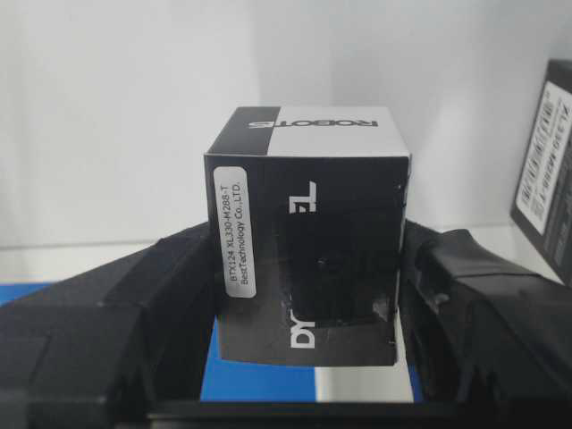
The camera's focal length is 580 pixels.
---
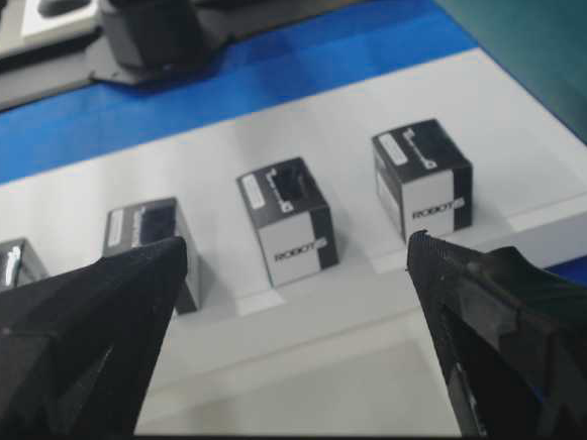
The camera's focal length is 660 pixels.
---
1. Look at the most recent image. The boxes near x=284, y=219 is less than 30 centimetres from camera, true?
no
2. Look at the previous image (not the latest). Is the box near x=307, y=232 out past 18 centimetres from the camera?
no
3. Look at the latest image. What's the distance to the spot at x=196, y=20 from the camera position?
85.0 centimetres
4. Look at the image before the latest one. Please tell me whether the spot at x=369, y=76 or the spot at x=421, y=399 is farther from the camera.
the spot at x=369, y=76
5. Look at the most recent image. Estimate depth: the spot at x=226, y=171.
54.0 centimetres
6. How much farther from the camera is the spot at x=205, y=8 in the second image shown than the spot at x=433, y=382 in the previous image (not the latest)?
88.3 centimetres
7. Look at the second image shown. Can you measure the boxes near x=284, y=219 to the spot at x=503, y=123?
22.3 centimetres
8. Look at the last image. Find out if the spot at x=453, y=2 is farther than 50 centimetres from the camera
yes
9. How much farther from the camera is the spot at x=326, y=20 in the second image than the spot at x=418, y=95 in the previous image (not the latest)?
69.4 centimetres
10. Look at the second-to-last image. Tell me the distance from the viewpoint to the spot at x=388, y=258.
13.2 centimetres
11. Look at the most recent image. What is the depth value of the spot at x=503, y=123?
52.2 centimetres
